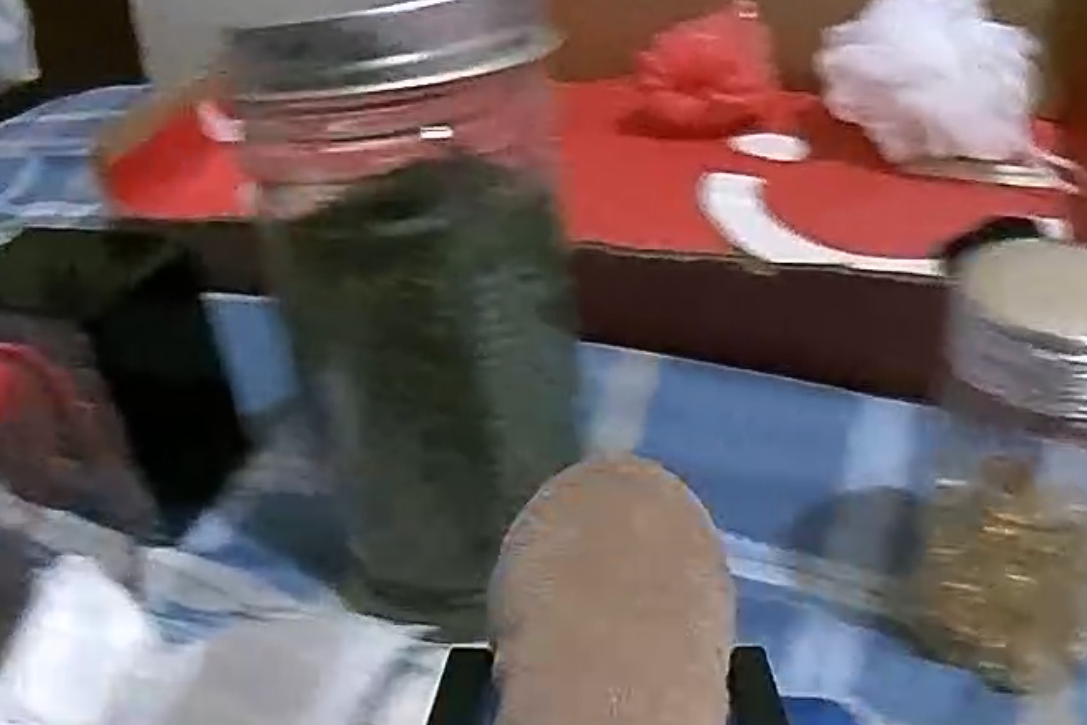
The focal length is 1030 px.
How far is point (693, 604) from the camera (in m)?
0.107
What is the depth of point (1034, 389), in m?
0.155
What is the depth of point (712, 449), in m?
0.254
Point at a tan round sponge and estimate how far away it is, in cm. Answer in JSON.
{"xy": [610, 601], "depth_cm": 10.7}
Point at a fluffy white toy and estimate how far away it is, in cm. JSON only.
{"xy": [924, 75], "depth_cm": 37.5}
